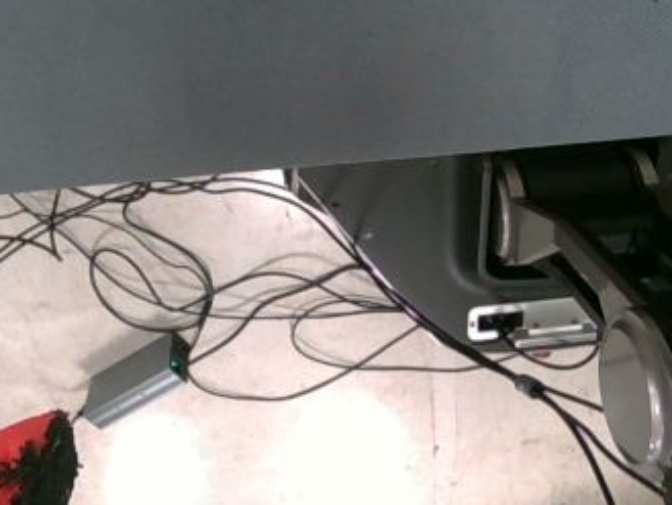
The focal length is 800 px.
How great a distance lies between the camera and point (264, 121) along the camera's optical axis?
0.232 meters

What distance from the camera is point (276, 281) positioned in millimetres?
1386

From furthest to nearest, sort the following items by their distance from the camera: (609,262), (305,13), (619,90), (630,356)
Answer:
(609,262), (630,356), (619,90), (305,13)

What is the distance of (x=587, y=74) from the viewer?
23.3cm

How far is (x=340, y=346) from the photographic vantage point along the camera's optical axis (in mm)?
1480

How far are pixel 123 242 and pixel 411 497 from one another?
884 mm

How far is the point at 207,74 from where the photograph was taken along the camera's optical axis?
222 millimetres

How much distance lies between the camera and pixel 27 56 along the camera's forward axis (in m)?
0.214

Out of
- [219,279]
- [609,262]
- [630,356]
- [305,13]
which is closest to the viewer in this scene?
[305,13]

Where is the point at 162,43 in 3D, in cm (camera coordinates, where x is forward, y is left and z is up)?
(21.6, 4.8, 5.7)

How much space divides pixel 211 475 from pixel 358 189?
967 millimetres

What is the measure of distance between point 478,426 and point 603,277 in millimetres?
1013

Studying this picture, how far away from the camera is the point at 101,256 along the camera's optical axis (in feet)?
4.353

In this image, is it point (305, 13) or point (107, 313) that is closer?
point (305, 13)

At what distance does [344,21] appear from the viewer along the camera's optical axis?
217mm

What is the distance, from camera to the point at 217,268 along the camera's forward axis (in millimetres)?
1363

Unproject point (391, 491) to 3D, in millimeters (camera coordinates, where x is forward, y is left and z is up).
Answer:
(1739, -119, -523)

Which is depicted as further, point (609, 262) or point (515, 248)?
point (515, 248)

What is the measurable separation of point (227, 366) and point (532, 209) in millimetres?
803

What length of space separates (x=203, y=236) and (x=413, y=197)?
49.9 centimetres

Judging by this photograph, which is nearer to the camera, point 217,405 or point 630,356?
point 630,356

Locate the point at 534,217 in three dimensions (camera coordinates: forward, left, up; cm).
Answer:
(85.5, -20.9, 3.7)

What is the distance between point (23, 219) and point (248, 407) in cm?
57.1
